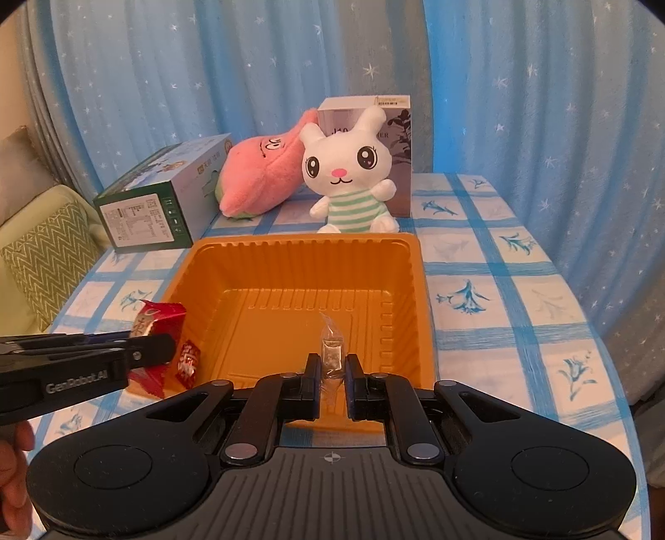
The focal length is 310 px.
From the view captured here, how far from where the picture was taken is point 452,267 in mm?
387

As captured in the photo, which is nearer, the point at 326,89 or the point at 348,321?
the point at 348,321

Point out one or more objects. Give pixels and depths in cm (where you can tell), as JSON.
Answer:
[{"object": "green cushion", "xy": [46, 249]}, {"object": "clear-wrapped candy", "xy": [331, 349]}, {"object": "red packet", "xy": [160, 318], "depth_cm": 18.5}, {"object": "small red candy", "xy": [189, 362], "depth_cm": 29.4}]

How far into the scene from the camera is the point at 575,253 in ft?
1.870

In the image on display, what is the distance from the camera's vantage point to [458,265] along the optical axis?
38.8 cm

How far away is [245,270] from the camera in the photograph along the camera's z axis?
0.376m

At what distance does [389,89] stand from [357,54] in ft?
0.310

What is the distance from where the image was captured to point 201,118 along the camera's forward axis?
68.8 centimetres

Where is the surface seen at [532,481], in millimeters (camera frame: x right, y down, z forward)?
(38, 36, 41)

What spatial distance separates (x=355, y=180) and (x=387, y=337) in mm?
198

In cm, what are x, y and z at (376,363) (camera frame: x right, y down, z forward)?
(4.4, 7.5, 29.9)

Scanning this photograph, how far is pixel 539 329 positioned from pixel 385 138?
1.059 feet

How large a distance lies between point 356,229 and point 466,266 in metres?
0.155

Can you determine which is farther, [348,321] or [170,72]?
[170,72]

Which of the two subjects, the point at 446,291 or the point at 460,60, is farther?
the point at 460,60

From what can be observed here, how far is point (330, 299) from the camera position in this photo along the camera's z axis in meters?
0.364

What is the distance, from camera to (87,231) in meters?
0.971

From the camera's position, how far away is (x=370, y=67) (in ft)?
1.560
